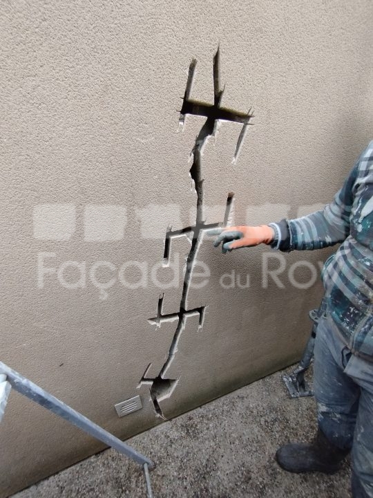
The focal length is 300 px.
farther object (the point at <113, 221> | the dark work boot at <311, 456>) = dark work boot at <311, 456>
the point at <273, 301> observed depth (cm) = 122.2
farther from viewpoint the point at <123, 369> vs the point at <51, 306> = point at <123, 369>
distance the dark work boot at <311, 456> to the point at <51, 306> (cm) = 100.7
